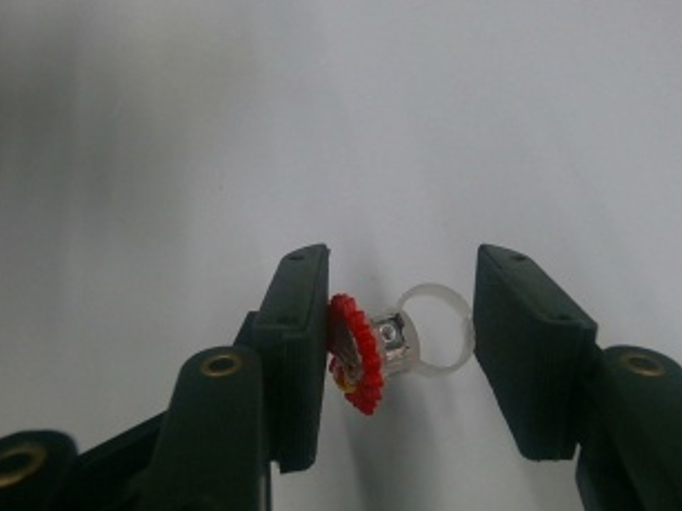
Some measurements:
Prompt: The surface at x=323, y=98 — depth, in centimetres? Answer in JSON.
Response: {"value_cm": 17.5}

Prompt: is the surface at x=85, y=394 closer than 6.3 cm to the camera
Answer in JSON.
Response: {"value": false}

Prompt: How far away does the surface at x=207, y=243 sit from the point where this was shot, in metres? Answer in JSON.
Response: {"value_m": 0.149}

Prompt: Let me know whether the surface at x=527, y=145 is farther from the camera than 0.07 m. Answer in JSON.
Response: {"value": true}

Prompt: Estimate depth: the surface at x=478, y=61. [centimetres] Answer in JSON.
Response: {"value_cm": 18.2}

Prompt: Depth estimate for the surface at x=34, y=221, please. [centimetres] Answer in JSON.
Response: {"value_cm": 15.3}

